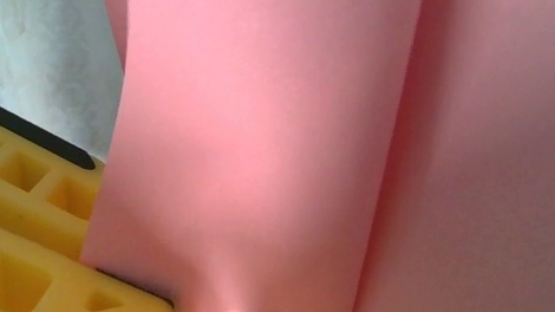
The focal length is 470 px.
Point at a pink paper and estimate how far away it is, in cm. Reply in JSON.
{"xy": [274, 11], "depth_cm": 6.3}
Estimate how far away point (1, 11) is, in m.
0.204
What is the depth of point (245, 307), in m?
0.084
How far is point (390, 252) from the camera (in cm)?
6.5
